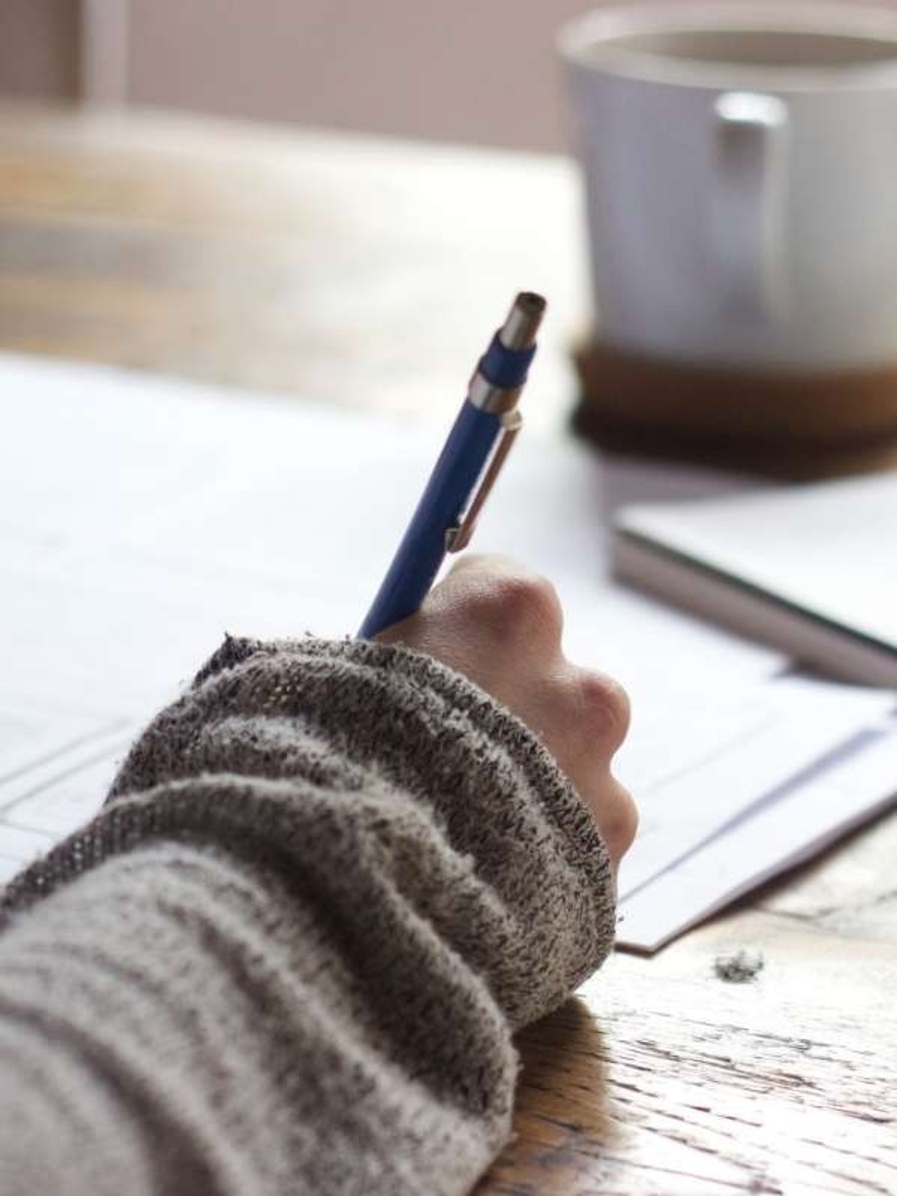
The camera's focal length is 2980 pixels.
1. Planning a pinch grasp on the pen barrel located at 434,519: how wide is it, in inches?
The width of the pen barrel located at 434,519 is 0.4 inches.
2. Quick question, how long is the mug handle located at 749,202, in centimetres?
The longest side of the mug handle located at 749,202 is approximately 7.9 centimetres.
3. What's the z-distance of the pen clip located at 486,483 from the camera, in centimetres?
The depth of the pen clip located at 486,483 is 66.8 centimetres.
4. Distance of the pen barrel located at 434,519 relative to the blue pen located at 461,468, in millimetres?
From the blue pen located at 461,468 to the pen barrel located at 434,519 it is 13 millimetres.
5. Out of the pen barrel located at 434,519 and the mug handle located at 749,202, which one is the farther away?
Between the pen barrel located at 434,519 and the mug handle located at 749,202, the one lying at greater depth is the mug handle.
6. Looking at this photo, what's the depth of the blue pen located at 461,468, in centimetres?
Along the camera's viewing axis, the blue pen located at 461,468 is 66.0 centimetres out.
